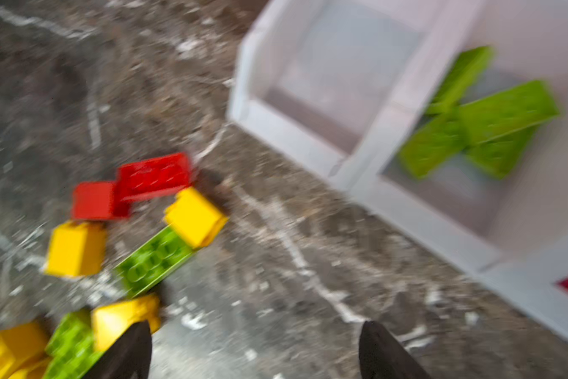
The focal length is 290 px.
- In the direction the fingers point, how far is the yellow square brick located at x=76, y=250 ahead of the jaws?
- 135 millimetres
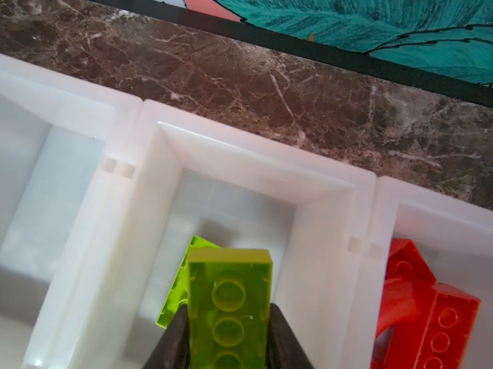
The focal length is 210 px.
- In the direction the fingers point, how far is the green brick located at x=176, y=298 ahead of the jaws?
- 42 millimetres
